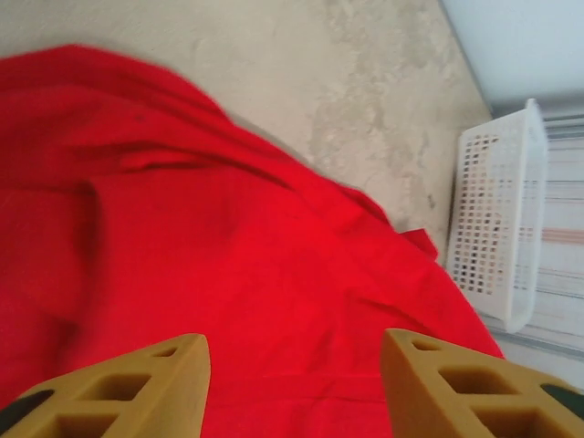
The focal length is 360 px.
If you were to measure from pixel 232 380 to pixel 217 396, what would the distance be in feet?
0.04

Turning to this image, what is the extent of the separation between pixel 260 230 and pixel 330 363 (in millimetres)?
145

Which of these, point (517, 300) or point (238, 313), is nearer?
point (238, 313)

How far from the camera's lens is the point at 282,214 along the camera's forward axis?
259 millimetres

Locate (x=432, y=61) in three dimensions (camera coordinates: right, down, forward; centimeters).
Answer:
(20.2, -21.8, 49.5)

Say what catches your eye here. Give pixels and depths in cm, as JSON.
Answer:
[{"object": "red cloth", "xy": [228, 237], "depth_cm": 22.4}, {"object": "basket", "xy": [502, 219], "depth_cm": 51.8}]

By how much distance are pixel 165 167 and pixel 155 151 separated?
0.01 m

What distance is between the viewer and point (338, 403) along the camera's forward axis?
0.32m

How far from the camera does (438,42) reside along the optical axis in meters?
0.51

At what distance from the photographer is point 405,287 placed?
35.8 centimetres

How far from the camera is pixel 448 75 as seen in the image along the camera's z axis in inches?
21.65

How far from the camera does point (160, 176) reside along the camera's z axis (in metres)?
0.19

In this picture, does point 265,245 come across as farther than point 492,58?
No

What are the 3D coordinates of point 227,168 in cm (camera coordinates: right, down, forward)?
(-3.9, -3.1, 22.7)

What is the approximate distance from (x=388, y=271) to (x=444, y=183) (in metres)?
0.29

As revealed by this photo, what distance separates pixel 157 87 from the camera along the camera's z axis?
191 millimetres

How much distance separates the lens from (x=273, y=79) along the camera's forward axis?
10.42 inches

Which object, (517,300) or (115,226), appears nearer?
(115,226)
